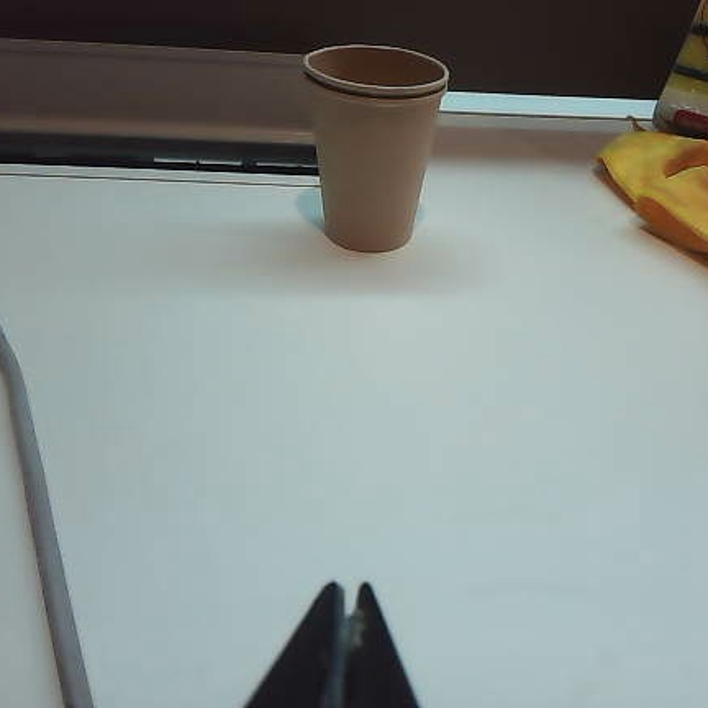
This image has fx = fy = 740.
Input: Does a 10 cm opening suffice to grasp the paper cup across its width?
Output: yes
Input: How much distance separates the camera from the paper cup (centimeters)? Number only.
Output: 39.0
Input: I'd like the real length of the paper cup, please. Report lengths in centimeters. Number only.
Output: 11.5
